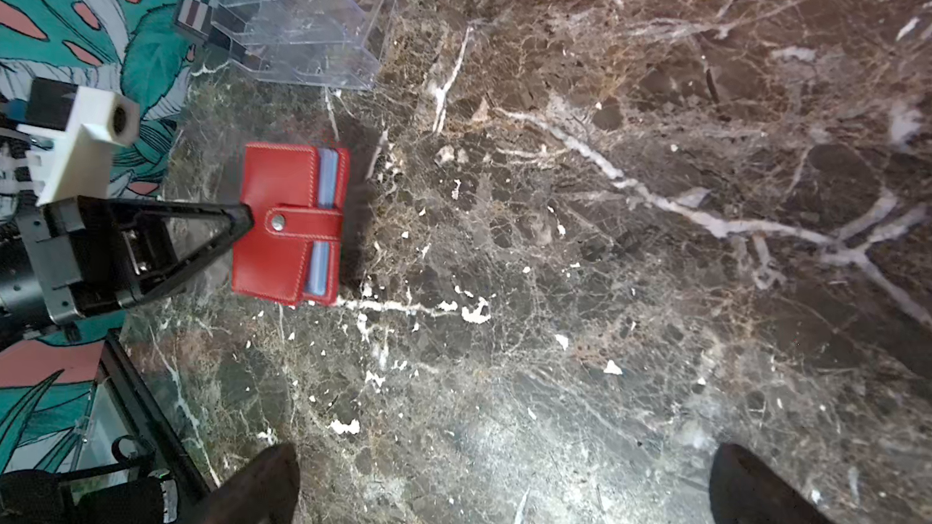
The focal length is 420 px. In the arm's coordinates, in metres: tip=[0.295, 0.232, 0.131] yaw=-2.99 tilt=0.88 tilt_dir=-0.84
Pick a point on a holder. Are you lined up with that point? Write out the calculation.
Holder: at (285, 224)
Going straight down, the gripper lands at: (641, 401)
Error right in the image ≈ -0.223 m
Error up in the image ≈ 0.096 m
Image right, in the arm's axes = (cos(yaw), sin(yaw)) = (cos(-2.99), sin(-2.99)) = (-0.989, -0.151)
Image up, in the arm's axes = (-sin(yaw), cos(yaw)) = (0.151, -0.989)
Move = error right × image right + error up × image up = -0.223 × (-0.989, -0.151) + 0.096 × (0.151, -0.989) = (0.235, -0.061) m
New position = tip + move = (0.295, 0.232) + (0.235, -0.061) = (0.530, 0.171) m
Distance to move = √(0.235² + (-0.061)²) = 0.243 m
Lined up (within 0.02 m)? 0.243 ≥ 0.02, so no
